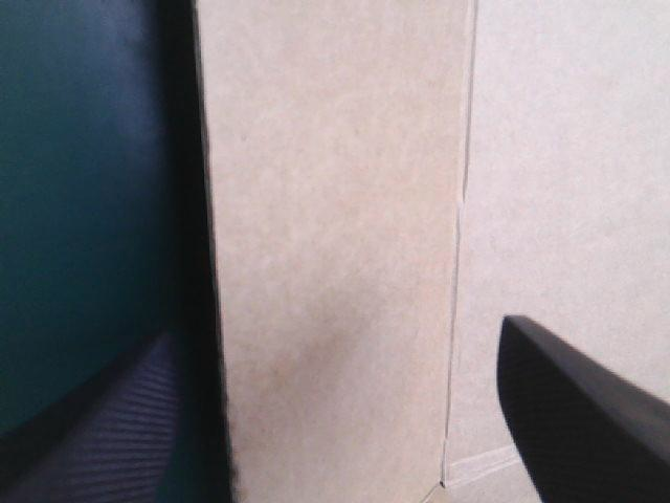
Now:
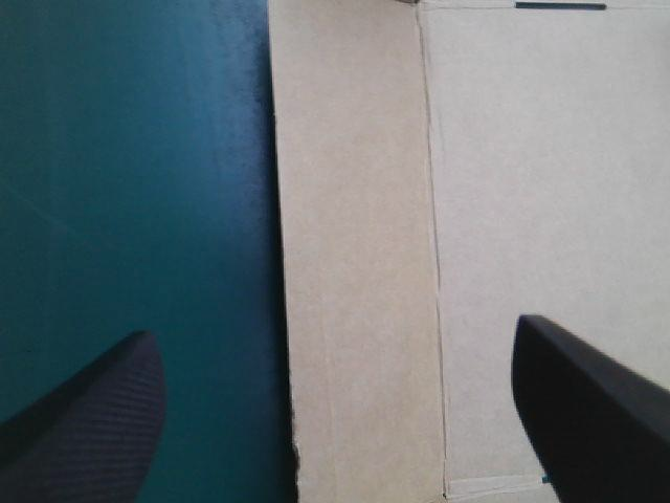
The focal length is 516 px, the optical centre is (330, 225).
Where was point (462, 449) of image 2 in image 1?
[478, 344]
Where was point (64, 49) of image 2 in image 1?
out of view
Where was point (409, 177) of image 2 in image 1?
out of view
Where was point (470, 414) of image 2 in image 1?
[498, 296]
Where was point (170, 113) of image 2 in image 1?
out of view
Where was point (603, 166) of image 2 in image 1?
out of view
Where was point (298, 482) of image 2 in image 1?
[231, 401]
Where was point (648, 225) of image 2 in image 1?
out of view
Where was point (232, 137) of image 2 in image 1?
out of view
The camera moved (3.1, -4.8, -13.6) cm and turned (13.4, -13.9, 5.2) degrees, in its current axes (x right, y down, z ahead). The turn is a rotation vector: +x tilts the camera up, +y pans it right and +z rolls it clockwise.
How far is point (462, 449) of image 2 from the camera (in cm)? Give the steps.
Match in image 1: (478, 344)
Lens distortion: small
Corrected for the turn = (478, 344) rotated by (-13.4, 13.9, -5.2) degrees = (668, 481)
Shift in x = 668 - 462 = 206 px
Pixels from centre = 668 - 330 = 338 px
Depth = (focal length × move right - pixels from centre × move ahead) / shift = (516 × 3.1 - 338 × (-13.6)) / 206 = (1599.6 - (-4596.8)) / 206 = 6196.4 / 206 = 30.1 cm
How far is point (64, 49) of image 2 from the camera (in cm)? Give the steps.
Match in image 1: out of view, so can't triangulate
Depth by eye ≈ 26.6 cm
